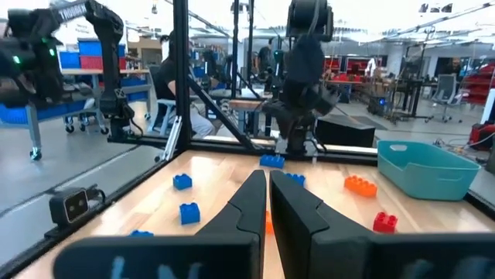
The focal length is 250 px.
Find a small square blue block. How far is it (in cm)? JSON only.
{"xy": [182, 180], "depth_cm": 56.2}
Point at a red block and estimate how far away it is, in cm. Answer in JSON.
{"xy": [385, 221], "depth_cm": 42.7}
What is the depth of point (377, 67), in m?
5.05
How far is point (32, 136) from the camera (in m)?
3.27
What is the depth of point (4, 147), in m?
3.57
